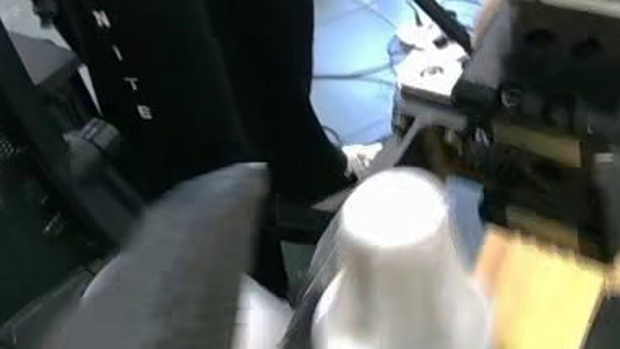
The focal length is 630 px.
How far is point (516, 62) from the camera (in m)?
0.130
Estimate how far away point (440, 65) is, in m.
0.155
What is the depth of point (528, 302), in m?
0.298
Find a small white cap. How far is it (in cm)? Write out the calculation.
Pixel: (403, 318)
Endpoints: (314, 327), (490, 313)
Size in pixels = sqrt((490 - 314)^2 + (327 - 313)^2) = 177 px
Physical size: about 2.5 cm
Distance from the camera = focal length * physical size / size in pixels = 630 * 2.5 / 177 = 8.9 cm
